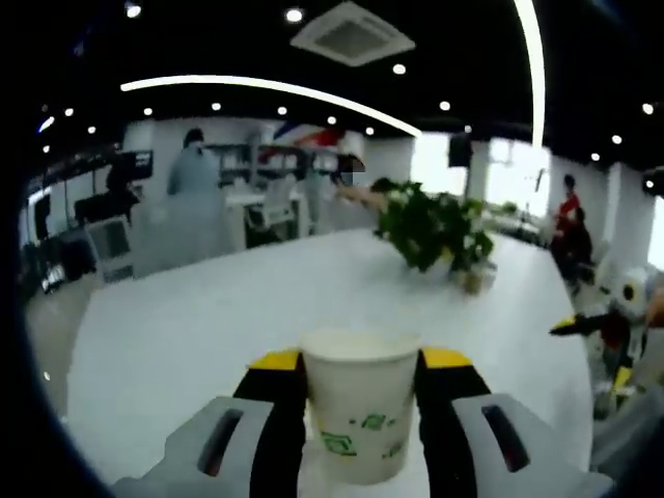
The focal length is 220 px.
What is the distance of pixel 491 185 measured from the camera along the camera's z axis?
4.328m

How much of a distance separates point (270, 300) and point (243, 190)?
179.01 inches

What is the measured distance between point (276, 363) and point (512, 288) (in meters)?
0.844

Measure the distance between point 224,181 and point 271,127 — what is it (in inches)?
65.97

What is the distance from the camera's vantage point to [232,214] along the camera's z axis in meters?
2.230

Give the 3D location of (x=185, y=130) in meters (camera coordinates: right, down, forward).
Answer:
(-3.416, -2.496, 2.889)

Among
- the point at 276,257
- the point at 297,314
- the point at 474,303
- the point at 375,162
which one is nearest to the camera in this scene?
the point at 297,314

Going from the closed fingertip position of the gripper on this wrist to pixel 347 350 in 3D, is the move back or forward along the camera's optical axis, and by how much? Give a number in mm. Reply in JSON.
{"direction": "back", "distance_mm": 39}

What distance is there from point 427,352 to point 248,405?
80 millimetres

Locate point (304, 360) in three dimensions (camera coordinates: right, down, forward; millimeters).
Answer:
(-24, 49, 93)

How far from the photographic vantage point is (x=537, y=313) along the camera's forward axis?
0.496 metres

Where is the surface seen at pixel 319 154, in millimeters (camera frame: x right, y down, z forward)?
(-950, -2619, 5282)

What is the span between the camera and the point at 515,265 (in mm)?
908

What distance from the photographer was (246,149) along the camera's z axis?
4.014 m

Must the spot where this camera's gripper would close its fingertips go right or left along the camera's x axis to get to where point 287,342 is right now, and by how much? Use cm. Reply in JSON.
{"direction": "left", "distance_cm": 12.9}

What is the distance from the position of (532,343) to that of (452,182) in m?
5.257

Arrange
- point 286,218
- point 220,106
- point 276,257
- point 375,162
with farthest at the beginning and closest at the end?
point 375,162 > point 220,106 > point 286,218 > point 276,257

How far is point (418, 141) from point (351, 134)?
191.6cm

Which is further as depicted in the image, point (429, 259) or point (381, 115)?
point (381, 115)

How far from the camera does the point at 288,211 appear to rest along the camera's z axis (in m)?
2.719

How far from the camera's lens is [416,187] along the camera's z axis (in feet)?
2.219

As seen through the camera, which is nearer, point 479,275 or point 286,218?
point 479,275

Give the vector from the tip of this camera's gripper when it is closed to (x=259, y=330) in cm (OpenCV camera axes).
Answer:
(-19.9, 10.9, 29.2)

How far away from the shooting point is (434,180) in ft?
16.876

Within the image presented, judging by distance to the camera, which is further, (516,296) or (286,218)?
(286,218)

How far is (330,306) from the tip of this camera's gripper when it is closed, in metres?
0.417

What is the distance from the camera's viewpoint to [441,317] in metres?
0.506
